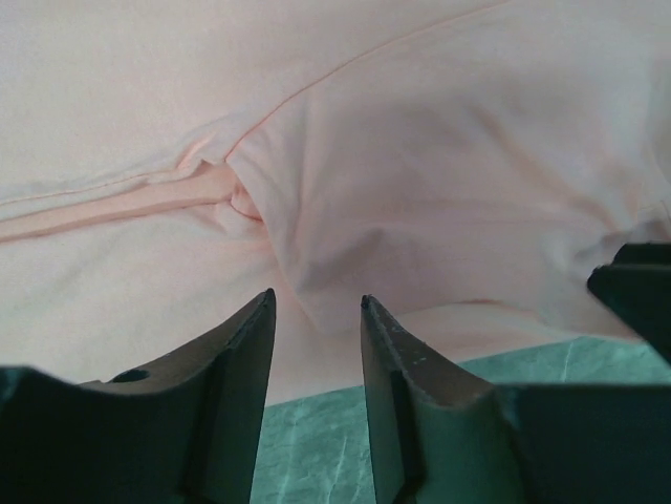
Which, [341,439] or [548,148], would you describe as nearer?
[548,148]

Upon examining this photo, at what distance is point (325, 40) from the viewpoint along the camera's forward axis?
17.6 centimetres

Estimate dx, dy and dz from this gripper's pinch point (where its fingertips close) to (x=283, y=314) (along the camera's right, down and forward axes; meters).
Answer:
(-0.020, 0.012, 0.059)

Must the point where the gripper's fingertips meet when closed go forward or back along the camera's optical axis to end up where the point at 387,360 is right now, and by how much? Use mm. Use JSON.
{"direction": "back", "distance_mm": 62}

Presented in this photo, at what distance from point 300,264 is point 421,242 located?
0.06m

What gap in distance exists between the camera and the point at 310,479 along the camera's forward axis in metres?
0.24

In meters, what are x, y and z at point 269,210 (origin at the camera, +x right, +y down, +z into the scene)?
(-0.028, -0.019, 0.181)

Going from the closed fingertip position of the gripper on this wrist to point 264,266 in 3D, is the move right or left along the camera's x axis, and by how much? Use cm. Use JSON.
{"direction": "left", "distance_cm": 2.8}

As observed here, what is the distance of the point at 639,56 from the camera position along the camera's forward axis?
199 millimetres

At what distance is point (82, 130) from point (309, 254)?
0.355 feet

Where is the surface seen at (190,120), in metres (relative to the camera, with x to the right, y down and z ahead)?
(-0.061, -0.057, 0.173)

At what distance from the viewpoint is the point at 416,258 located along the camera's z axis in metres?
0.20

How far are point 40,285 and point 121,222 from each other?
49 mm

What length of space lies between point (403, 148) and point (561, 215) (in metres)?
0.09

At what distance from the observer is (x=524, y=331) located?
0.761 ft

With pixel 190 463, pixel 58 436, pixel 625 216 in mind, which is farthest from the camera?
pixel 625 216

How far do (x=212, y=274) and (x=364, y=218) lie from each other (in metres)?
0.08

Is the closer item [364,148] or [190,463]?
[190,463]

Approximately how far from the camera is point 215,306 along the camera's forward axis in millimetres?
201

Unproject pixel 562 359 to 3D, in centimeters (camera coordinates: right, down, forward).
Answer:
(13.6, 6.2, 24.1)

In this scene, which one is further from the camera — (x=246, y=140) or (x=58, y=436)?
(x=246, y=140)

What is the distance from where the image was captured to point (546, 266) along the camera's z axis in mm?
211

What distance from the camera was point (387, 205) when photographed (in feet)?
0.66

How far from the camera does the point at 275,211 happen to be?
7.17 inches

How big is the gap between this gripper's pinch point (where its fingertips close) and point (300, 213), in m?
0.06

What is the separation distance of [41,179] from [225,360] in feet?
0.47

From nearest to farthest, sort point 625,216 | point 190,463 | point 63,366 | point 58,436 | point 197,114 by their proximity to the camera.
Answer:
point 58,436, point 190,463, point 197,114, point 63,366, point 625,216
